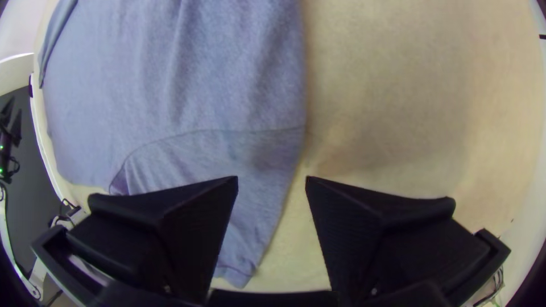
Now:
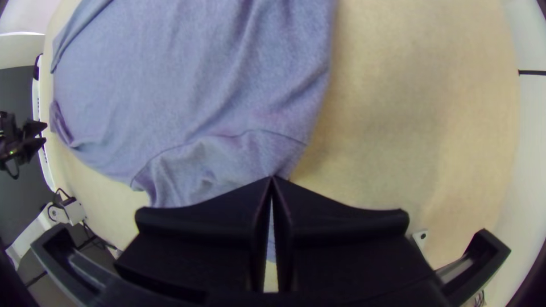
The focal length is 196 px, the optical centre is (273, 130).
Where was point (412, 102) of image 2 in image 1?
[426, 54]
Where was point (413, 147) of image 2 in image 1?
[433, 120]
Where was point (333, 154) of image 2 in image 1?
[319, 137]
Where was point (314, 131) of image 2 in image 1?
[286, 106]
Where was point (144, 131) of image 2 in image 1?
[111, 130]
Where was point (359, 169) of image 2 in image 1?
[358, 154]
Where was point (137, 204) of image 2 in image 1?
hidden
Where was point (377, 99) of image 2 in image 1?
[376, 52]
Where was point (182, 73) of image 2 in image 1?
[131, 59]
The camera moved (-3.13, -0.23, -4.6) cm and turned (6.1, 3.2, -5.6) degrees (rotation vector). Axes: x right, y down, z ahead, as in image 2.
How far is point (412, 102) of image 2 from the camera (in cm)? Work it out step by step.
Match in image 1: (426, 54)
Lens distortion: too large to triangulate
Depth ~ 13.8 cm
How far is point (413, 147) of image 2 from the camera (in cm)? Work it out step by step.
Match in image 1: (433, 120)
Lens distortion: too large to triangulate
Depth ~ 14.5 cm
